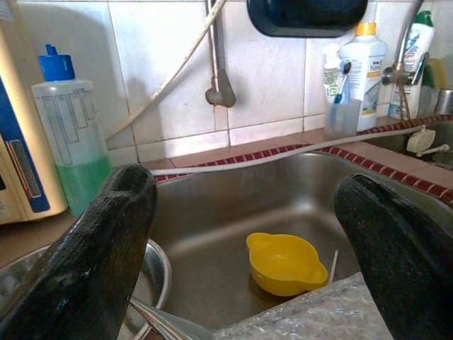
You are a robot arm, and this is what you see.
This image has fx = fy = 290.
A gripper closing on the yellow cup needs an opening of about 10.5 centimeters.
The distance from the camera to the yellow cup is 44.9 centimeters.
